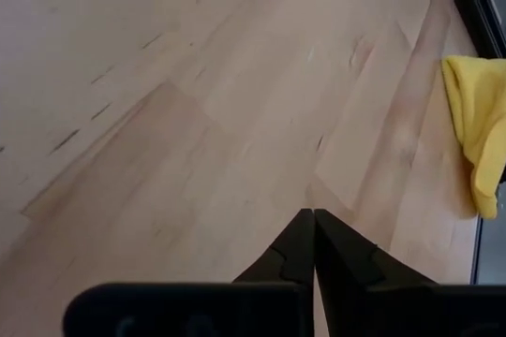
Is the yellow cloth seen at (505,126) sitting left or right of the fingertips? right
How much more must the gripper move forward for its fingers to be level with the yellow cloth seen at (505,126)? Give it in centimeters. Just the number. 21.4
